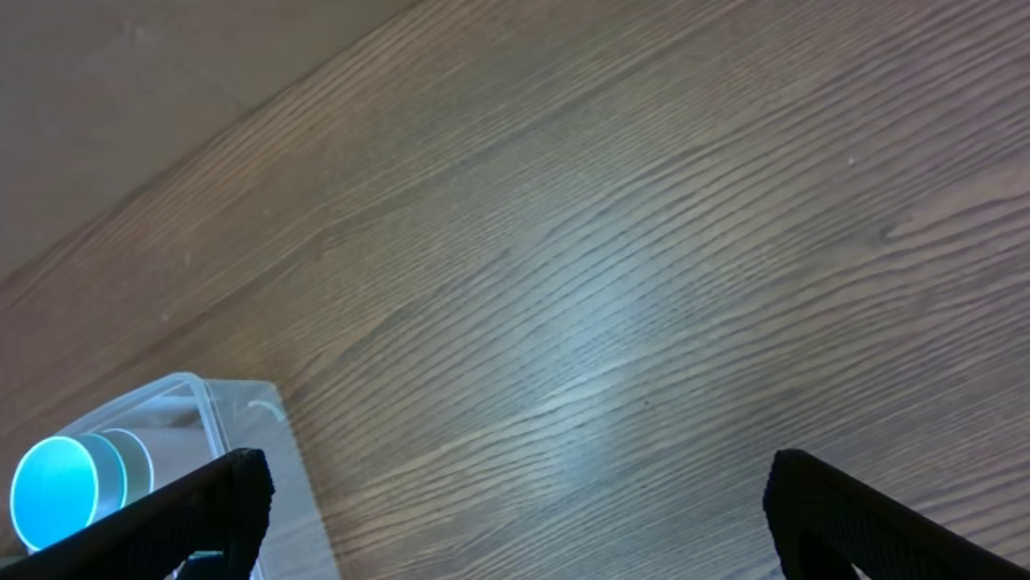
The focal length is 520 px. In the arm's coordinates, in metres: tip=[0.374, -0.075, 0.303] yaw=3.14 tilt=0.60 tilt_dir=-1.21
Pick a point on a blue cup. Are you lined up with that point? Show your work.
Blue cup: at (70, 485)
Going straight down, the gripper lands at: (610, 384)
Gap right in the image ≈ -0.367 m
Gap up in the image ≈ -0.070 m
Image right, in the arm's axes = (cos(yaw), sin(yaw)) = (cos(3.14), sin(3.14)) = (-1.000, 0.002)
Image up, in the arm's axes = (-sin(yaw), cos(yaw)) = (-0.002, -1.000)
Move = gap right × image right + gap up × image up = -0.367 × (-1.000, 0.002) + (-0.070) × (-0.002, -1.000) = (0.367, 0.069) m
New position = tip + move = (0.374, -0.075) + (0.367, 0.069) = (0.741, -0.006) m
Length of the move = √(0.367² + 0.069²) = 0.373 m
Lined up (within 0.02 m)? 0.373 ≥ 0.02, so no
